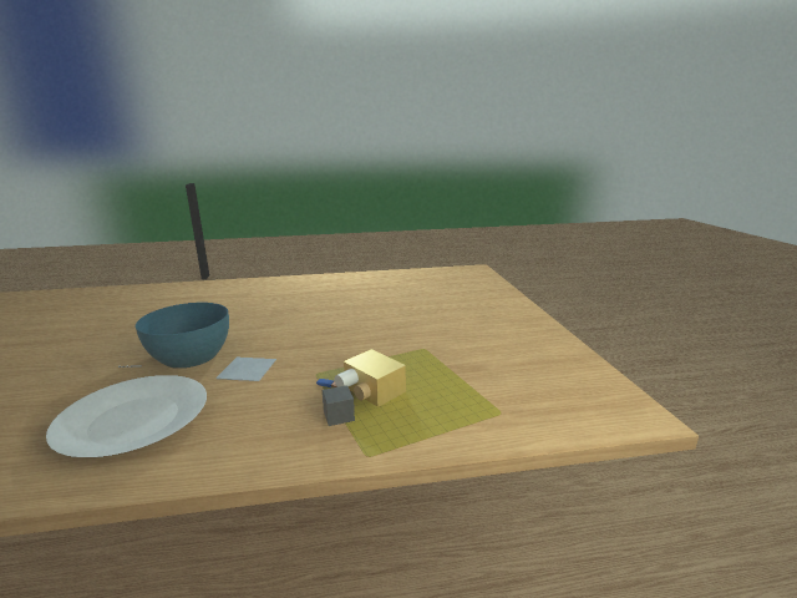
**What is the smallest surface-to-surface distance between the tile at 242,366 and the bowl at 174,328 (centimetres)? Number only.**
4

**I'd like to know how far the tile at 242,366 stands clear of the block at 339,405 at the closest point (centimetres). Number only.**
18

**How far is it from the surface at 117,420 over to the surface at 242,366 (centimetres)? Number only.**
24

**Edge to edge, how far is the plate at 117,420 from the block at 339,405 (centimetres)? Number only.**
20

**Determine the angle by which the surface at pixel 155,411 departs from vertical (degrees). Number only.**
90

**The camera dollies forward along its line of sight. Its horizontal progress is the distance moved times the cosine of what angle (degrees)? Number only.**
20

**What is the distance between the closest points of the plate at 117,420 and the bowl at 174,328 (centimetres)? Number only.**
4

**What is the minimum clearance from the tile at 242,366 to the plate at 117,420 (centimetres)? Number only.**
5

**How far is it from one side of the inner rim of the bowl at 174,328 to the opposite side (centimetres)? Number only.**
18

